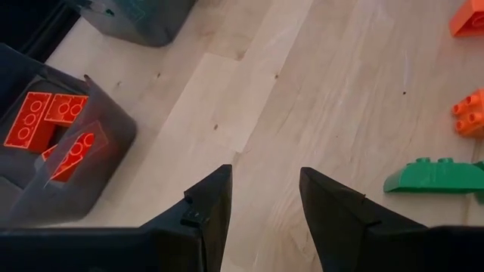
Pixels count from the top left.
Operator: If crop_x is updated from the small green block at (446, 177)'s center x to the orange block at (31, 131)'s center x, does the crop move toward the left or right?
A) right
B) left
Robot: B)
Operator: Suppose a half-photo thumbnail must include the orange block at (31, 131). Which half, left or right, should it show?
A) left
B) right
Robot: A)
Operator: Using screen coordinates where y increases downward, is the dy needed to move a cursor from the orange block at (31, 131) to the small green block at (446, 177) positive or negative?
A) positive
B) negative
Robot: A)
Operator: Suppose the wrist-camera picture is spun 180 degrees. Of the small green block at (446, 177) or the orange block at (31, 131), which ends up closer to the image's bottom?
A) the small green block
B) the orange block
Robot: B)
